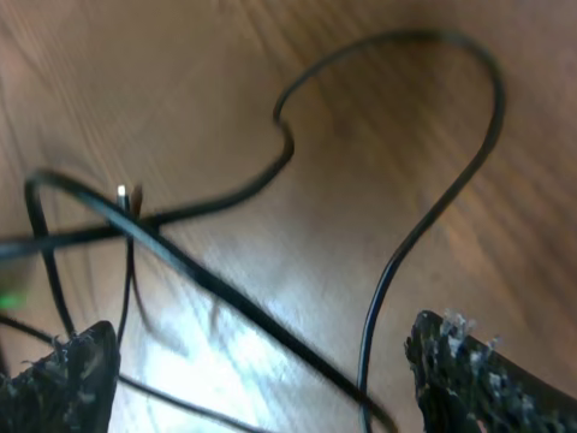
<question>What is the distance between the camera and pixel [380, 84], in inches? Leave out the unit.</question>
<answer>11.2</answer>
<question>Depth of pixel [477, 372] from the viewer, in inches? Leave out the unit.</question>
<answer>2.9</answer>
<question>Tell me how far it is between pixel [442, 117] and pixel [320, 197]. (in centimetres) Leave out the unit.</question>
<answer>9.7</answer>
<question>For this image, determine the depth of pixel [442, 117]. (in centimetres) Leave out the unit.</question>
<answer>26.8</answer>
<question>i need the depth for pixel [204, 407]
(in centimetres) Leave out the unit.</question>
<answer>28.3</answer>
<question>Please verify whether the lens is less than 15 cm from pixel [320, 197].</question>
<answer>no</answer>
